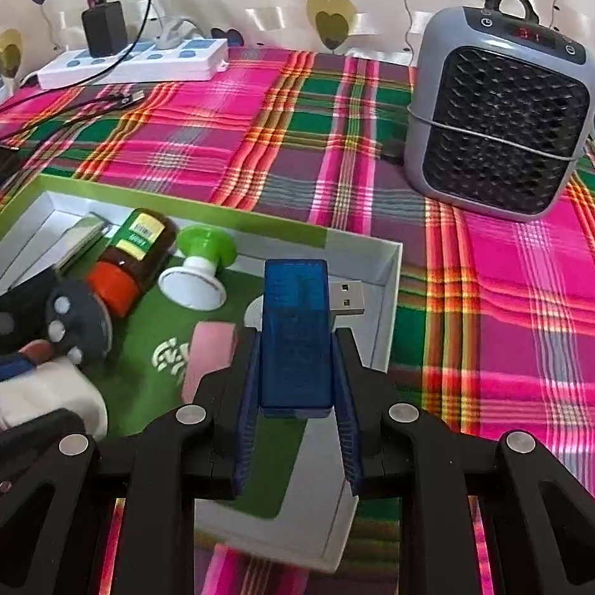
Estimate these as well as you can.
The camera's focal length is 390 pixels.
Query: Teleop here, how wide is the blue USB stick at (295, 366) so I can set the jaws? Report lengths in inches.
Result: about 0.8in
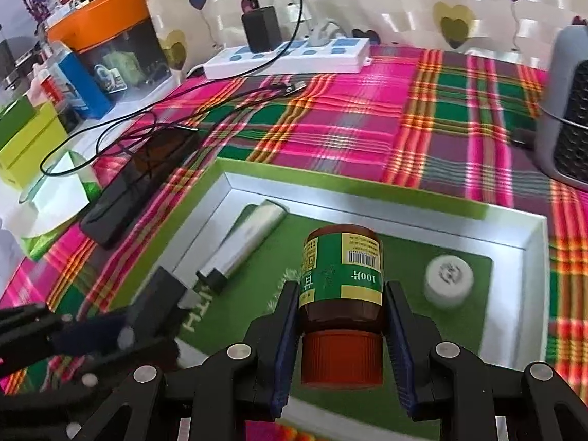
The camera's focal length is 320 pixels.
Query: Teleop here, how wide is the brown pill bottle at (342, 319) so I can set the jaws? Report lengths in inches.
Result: about 1.1in
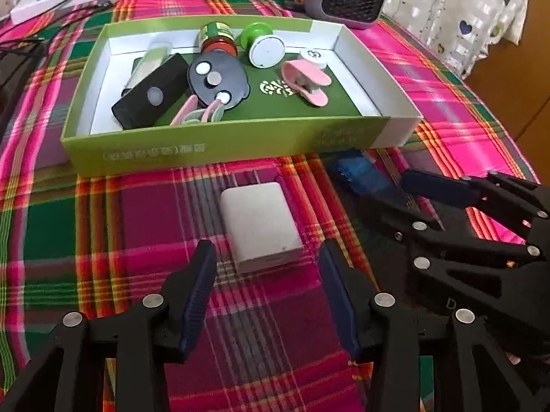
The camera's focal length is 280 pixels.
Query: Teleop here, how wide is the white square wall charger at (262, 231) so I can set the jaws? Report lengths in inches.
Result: about 1.3in
